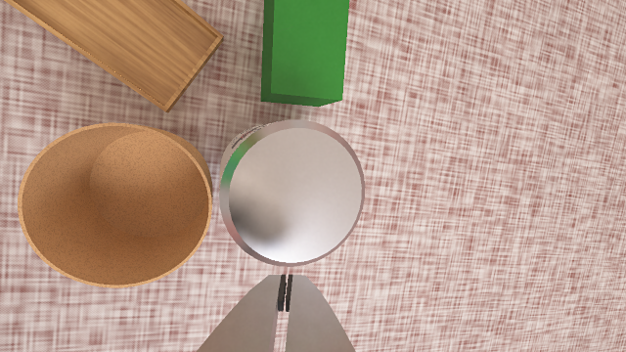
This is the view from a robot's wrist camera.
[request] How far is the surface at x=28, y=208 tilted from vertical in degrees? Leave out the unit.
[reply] 0
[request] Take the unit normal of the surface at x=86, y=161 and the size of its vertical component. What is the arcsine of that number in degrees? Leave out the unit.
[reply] 3
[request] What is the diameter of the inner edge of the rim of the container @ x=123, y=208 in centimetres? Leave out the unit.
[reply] 8.3
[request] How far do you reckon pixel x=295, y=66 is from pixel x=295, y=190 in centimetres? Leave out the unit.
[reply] 9.2
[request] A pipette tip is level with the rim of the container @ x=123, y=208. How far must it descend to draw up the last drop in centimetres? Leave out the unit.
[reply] 7.0
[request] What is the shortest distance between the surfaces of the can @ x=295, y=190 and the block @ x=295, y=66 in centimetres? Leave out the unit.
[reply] 1.9
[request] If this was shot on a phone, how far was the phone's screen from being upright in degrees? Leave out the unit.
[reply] 71
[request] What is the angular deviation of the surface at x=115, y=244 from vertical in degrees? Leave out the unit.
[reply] 2
